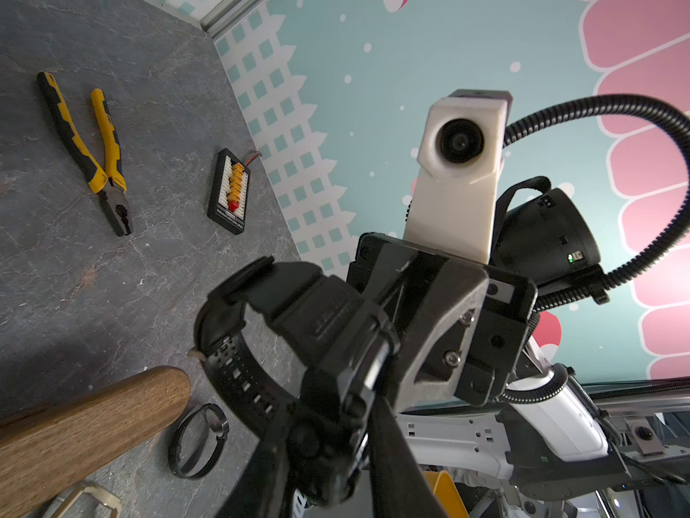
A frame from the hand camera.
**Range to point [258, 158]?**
652 mm

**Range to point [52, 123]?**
294 mm

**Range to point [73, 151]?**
300 mm

